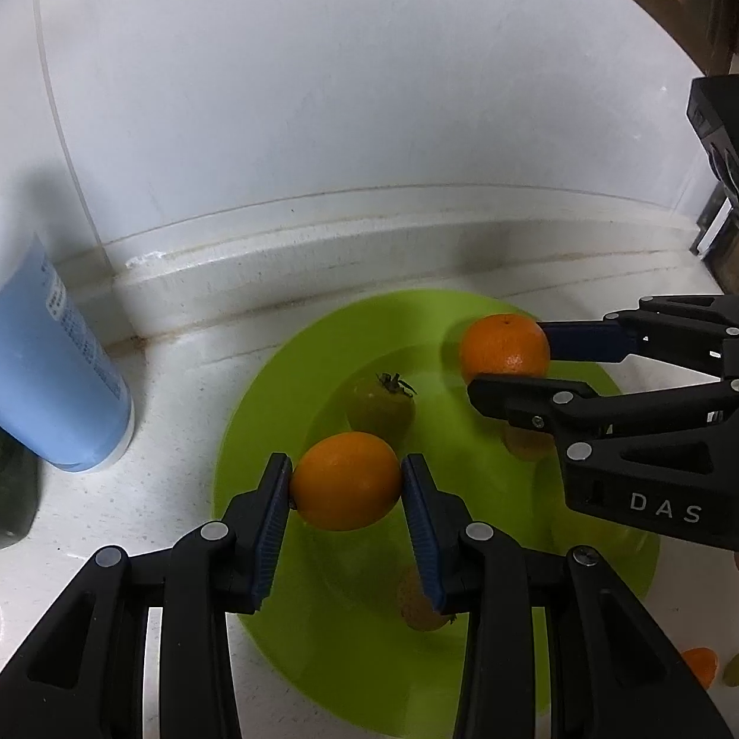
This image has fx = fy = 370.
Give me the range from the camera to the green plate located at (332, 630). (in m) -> It's 0.11 m away.
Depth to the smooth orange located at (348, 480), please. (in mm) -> 106 mm, roughly.
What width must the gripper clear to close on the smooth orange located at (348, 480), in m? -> About 0.04 m, judging by the image.
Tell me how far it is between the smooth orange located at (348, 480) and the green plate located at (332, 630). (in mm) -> It's about 64 mm.
